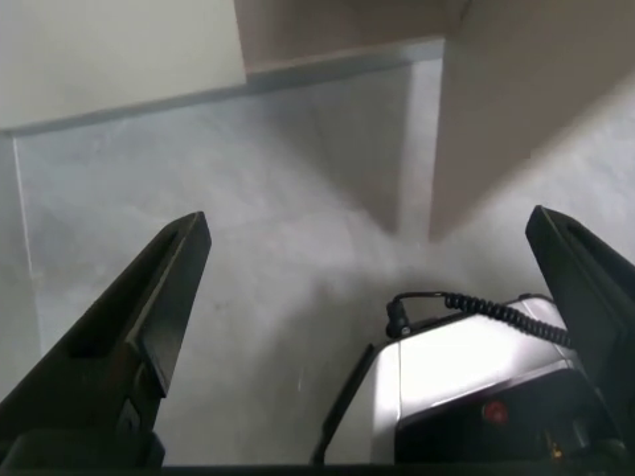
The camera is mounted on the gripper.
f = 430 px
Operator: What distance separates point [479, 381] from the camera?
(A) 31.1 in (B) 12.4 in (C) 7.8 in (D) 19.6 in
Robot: (D)
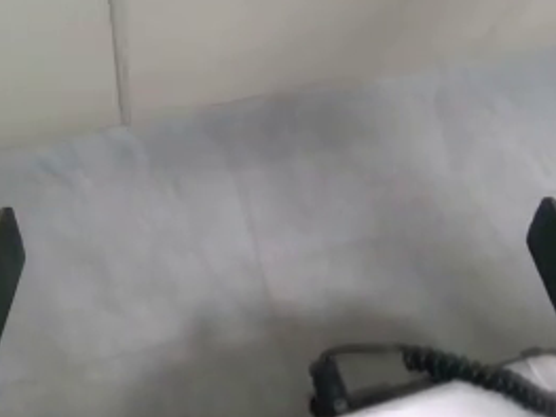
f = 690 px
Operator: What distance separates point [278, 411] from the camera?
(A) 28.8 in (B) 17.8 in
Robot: (A)
